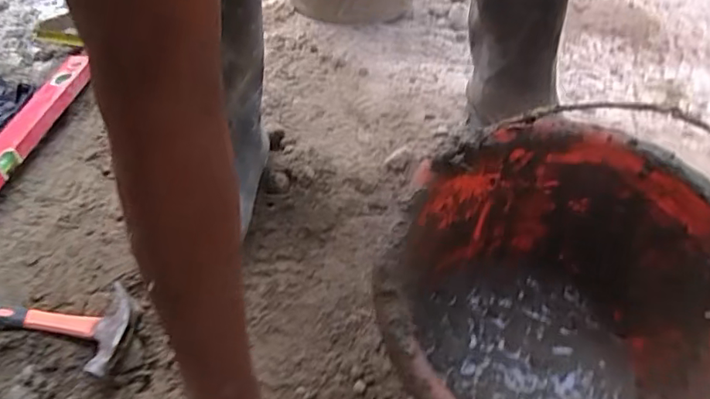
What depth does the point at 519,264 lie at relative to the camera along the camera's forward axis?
607 mm

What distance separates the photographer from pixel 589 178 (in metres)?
0.523

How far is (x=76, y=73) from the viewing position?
0.931 meters

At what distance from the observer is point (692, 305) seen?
510 millimetres

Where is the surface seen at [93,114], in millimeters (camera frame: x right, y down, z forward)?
(-478, -154, 941)

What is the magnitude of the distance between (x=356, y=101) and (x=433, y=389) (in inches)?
24.63

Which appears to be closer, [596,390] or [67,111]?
[596,390]

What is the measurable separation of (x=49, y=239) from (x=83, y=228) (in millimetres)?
49

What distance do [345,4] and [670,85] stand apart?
57.7 centimetres

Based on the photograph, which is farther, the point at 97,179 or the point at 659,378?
the point at 97,179

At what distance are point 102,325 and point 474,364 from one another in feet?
1.247

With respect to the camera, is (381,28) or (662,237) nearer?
(662,237)

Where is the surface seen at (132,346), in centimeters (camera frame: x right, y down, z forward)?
(-24.4, 15.8, 58.6)

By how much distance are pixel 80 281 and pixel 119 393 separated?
6.35 inches

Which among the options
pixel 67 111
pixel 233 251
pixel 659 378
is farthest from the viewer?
pixel 67 111

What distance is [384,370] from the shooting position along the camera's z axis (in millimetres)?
593

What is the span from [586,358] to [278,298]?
32.5 cm

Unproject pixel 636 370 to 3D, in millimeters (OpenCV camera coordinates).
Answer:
(243, 147, 539)

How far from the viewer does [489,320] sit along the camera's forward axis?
1.873ft

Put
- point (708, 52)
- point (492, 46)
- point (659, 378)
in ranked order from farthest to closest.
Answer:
point (708, 52) → point (492, 46) → point (659, 378)

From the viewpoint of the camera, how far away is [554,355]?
21.72 inches

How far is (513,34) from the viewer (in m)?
0.683

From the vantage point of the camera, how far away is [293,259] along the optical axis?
706mm
